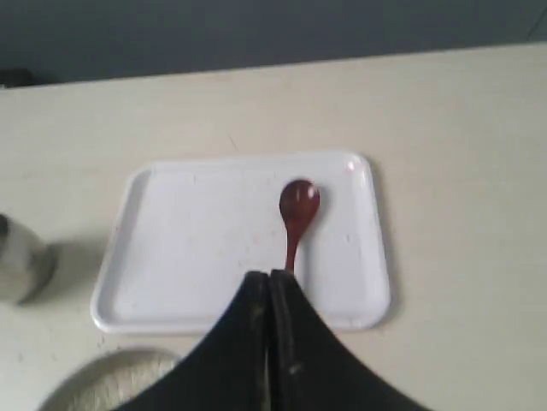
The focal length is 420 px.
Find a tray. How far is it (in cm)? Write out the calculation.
Position in the image: (200, 223)
Edge pixels: (110, 245), (381, 240)
Span in the image = √((381 - 110)² + (245 - 240)²) = 271 px
Physical span ≈ 26.3 cm
Distance = focal length · physical span / span in the image = 420 · 26.3 / 271 = 40.8 cm
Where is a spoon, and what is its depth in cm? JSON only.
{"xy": [299, 200], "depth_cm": 41.6}
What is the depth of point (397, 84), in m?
0.529
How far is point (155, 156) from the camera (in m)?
0.506
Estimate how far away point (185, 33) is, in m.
0.736
